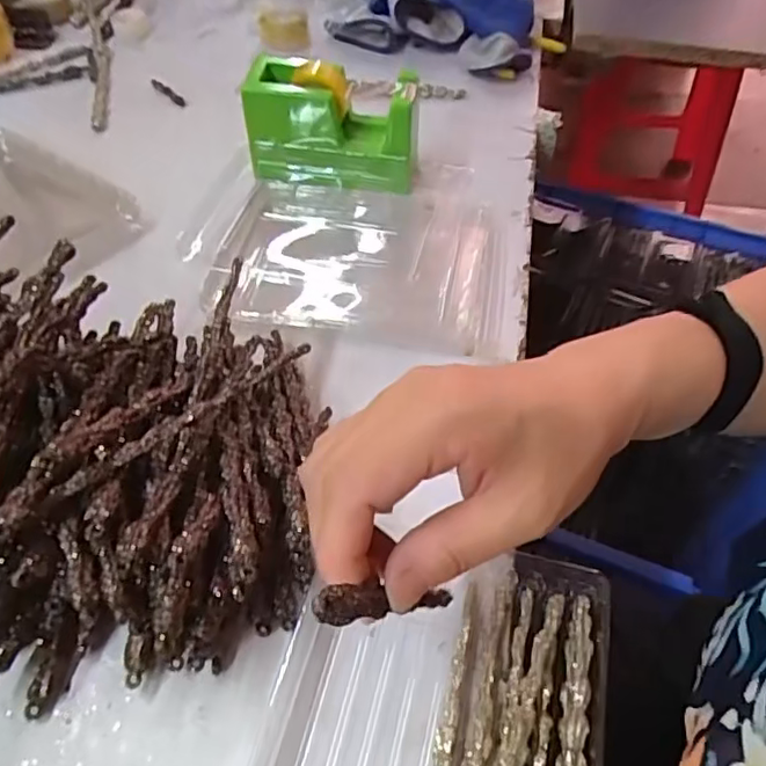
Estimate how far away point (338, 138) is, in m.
0.49
